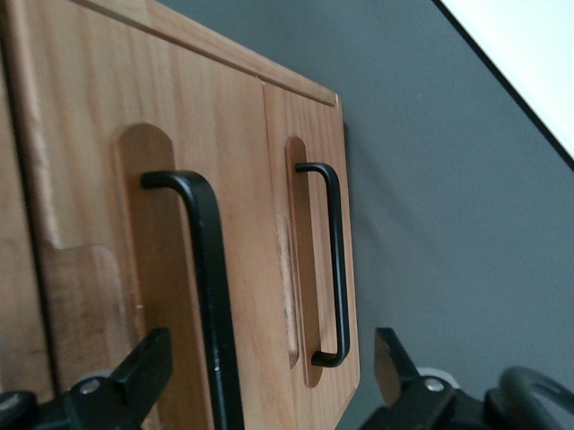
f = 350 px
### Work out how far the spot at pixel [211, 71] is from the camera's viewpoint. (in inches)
Somewhere near 7.5 inches.

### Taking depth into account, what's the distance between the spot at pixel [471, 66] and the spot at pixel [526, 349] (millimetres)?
I get 278 millimetres.

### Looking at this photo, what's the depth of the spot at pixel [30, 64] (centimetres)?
Approximately 11.2 centimetres.

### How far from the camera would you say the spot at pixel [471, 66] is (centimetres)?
It's about 32.3 centimetres away.

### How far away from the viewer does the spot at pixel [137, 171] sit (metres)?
That's 0.143 metres.

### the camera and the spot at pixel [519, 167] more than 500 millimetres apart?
no

